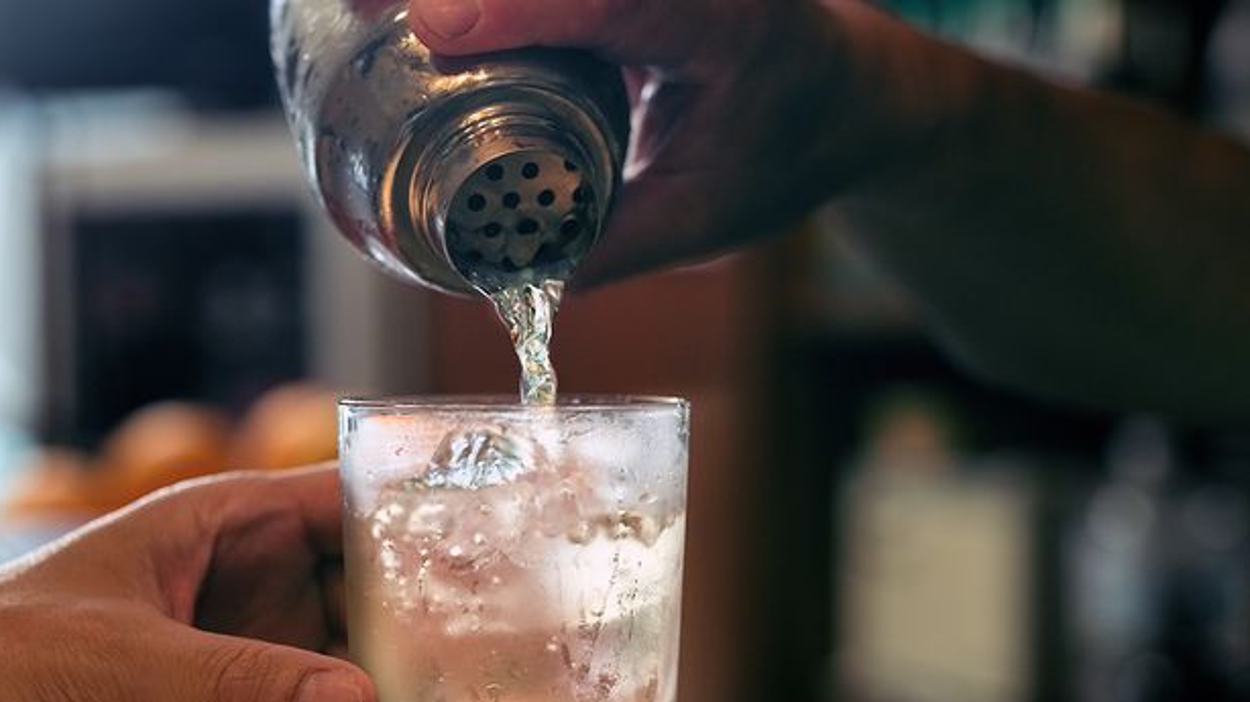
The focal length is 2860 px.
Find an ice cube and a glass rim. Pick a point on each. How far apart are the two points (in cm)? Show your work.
Ice cube: at (481, 458), depth ≈ 66.6 cm
Glass rim: at (509, 405), depth ≈ 66.8 cm
Difference in the image plane ≈ 1.4 cm
Depth difference = 66.8 − 66.6 = 0.2 cm
Straight-line distance = √(difference in the image plane² + depth difference²) = √(1.4² + 0.2²) = 1.4 cm
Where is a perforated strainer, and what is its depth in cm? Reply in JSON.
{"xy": [522, 216], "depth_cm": 70.8}
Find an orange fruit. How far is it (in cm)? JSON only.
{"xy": [161, 450], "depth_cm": 138.1}
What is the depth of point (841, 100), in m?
0.849
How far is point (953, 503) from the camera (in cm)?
169.4
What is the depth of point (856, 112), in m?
0.861
